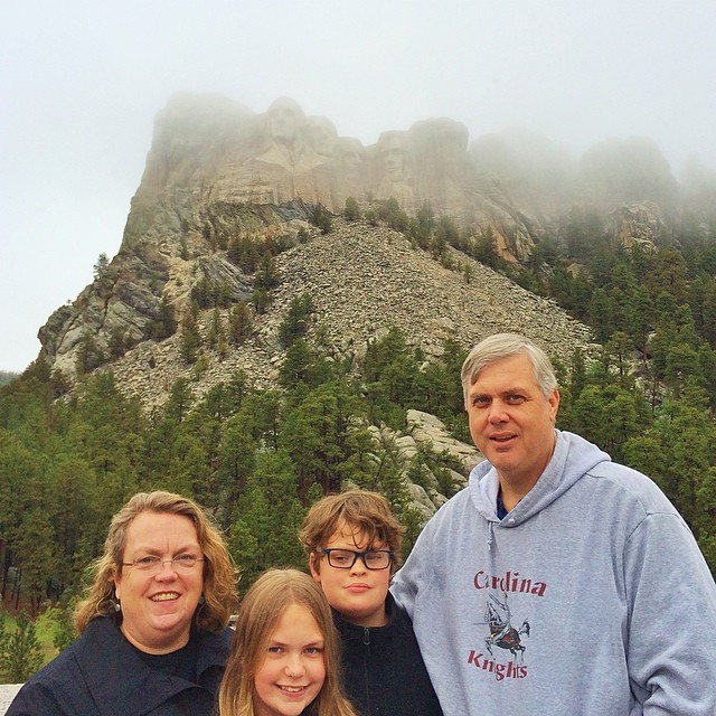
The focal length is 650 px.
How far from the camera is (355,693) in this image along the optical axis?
3244mm

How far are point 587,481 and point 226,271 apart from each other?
6455 cm

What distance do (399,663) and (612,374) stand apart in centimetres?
3879

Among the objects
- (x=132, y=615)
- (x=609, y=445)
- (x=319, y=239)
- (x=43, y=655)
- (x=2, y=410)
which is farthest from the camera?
(x=319, y=239)

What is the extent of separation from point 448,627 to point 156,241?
78.0 metres

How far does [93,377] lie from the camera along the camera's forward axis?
54.2m

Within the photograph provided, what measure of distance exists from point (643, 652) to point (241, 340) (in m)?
52.8

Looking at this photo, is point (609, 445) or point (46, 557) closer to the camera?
point (46, 557)

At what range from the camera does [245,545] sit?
2042 centimetres

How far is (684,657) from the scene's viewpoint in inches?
102

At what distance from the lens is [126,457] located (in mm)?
31047

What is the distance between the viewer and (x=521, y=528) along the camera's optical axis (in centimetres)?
314

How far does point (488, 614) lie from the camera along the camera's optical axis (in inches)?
122

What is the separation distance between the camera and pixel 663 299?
59.8 meters

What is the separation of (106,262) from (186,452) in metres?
54.8

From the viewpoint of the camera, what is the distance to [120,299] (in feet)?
227

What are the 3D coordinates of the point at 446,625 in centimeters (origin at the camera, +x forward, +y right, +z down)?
(332, 45, 137)

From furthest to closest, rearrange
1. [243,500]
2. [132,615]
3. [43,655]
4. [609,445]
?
[609,445] > [243,500] > [43,655] > [132,615]

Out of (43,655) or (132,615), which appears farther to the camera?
(43,655)

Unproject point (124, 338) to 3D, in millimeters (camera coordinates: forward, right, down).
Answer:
(63906, -22901, -1922)

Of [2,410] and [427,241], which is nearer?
[2,410]

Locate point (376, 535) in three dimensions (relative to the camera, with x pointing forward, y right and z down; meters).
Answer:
(3.34, 0.09, 0.91)

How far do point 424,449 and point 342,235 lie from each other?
47120 mm
